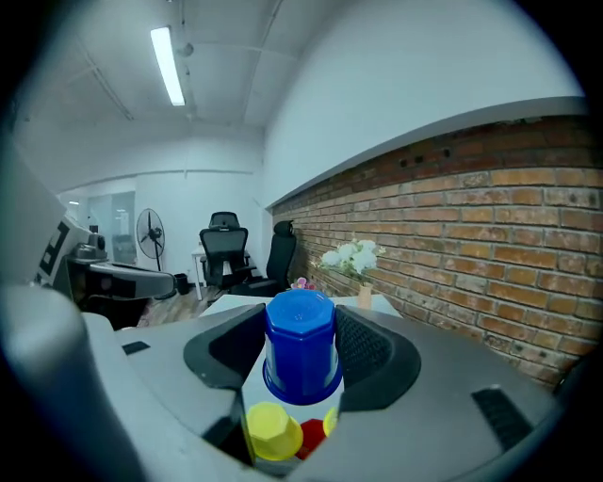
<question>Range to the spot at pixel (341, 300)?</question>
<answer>About 0.62 m.</answer>
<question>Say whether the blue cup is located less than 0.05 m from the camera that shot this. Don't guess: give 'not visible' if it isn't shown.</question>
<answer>No.</answer>
